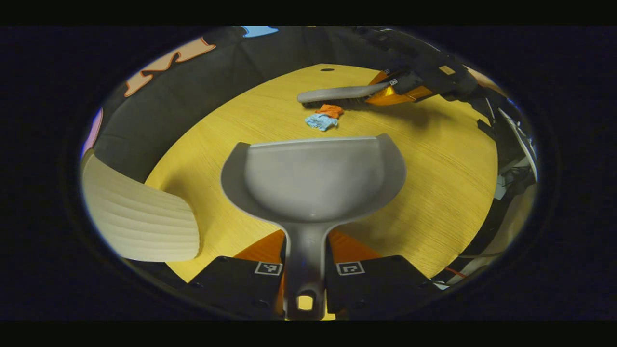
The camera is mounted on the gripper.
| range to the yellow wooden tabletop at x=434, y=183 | 157 mm |
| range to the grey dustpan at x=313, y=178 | 166 mm |
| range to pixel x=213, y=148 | 284 mm |
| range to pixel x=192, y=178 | 262 mm |
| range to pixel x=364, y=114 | 236 mm |
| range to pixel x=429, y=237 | 131 mm |
